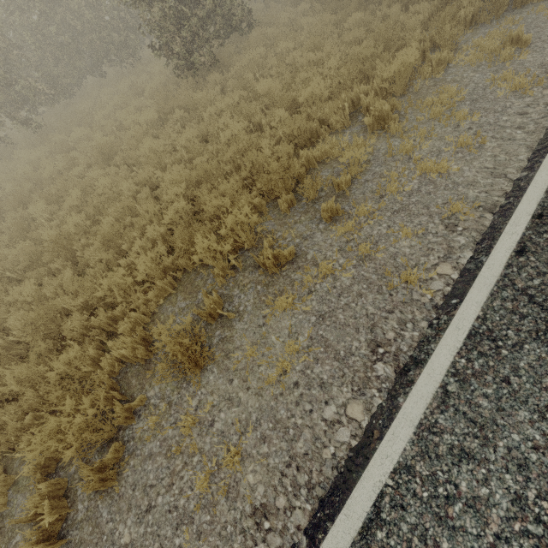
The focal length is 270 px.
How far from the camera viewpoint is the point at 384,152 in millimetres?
4941

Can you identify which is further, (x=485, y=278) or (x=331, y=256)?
(x=331, y=256)

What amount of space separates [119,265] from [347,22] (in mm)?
9793

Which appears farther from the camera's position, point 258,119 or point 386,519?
point 258,119

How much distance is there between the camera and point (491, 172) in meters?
3.93

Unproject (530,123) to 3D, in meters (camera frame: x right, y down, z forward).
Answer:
(3.93, -2.30, 4.20)

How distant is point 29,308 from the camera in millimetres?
5469

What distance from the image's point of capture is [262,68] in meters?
9.18

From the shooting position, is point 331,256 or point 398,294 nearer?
point 398,294

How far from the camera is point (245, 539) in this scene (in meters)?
2.49

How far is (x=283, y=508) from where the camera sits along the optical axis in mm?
2520

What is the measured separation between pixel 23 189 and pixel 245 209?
9.46 metres

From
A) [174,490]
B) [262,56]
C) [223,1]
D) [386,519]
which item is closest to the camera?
[386,519]

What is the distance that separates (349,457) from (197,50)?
12.5 metres

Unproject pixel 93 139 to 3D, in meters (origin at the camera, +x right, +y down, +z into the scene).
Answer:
(-6.67, -4.96, 10.13)

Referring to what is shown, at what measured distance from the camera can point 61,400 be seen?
3580 mm

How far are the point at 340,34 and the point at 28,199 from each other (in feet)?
37.2

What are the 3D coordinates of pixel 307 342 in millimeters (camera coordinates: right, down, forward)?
(417, 839, 3377)

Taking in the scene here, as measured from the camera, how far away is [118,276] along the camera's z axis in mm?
4703

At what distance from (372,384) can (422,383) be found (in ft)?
1.57

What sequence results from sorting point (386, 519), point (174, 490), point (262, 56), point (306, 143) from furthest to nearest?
point (262, 56) → point (306, 143) → point (174, 490) → point (386, 519)

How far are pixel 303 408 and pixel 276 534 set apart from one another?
3.47 ft

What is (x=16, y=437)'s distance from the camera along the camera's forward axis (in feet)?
12.5
